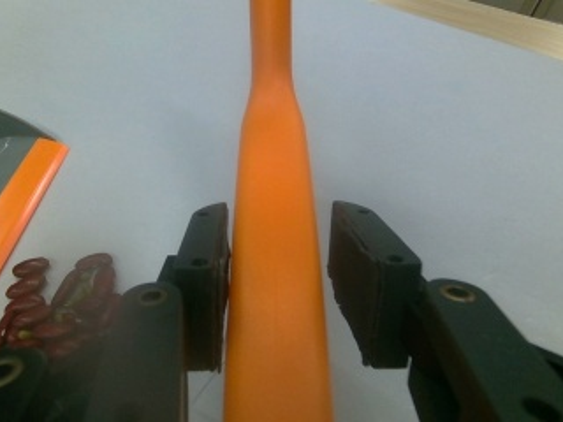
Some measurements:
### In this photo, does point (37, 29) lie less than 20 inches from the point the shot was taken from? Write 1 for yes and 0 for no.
1

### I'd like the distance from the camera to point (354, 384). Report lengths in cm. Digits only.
14.3

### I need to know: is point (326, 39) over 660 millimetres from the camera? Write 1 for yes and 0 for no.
0

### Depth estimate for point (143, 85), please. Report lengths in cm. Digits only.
24.7

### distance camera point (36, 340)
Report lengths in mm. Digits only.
137

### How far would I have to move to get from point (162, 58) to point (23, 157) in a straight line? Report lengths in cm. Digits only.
12.1

